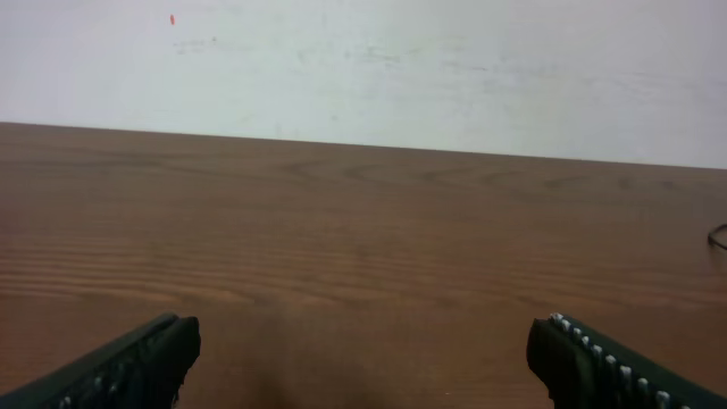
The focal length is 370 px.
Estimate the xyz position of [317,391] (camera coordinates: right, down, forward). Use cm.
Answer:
(-3.4, 12.8, 25.2)

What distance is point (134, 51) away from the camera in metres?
0.518

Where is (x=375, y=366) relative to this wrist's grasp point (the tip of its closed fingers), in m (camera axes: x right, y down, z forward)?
(0.008, 0.086, 0.178)

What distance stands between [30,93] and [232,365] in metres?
0.560

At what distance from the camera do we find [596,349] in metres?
0.076

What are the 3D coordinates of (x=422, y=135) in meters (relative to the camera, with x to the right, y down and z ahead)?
(0.092, -0.115, 0.613)

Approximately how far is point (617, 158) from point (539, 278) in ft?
1.453

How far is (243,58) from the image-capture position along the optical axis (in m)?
0.532

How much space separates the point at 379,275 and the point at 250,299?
12.0 centimetres

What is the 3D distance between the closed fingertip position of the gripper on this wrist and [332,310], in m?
0.227

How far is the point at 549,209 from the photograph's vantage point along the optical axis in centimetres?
49.8

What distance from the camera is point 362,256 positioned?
37.9 centimetres

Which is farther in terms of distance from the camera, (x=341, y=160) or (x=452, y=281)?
(x=341, y=160)

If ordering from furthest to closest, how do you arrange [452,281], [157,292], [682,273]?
1. [682,273]
2. [452,281]
3. [157,292]

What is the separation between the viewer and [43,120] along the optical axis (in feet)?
1.838

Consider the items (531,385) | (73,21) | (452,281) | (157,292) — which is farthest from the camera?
(73,21)

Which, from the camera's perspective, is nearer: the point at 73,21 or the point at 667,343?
the point at 667,343

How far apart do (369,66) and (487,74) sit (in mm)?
185

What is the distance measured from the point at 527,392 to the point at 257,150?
1.531 feet

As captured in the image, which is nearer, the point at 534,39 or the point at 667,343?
the point at 667,343

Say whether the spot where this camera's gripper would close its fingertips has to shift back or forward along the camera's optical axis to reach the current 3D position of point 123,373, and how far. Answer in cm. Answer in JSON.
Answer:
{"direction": "back", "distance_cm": 2.6}

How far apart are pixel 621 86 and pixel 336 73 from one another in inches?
18.43

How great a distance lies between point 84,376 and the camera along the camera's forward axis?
0.061m

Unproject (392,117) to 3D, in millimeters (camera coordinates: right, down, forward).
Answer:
(42, -140, 592)

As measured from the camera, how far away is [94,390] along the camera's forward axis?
0.062 metres

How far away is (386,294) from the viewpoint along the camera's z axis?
0.335 m

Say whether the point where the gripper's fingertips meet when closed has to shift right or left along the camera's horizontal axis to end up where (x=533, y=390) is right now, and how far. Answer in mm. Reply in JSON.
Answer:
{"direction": "right", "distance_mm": 123}
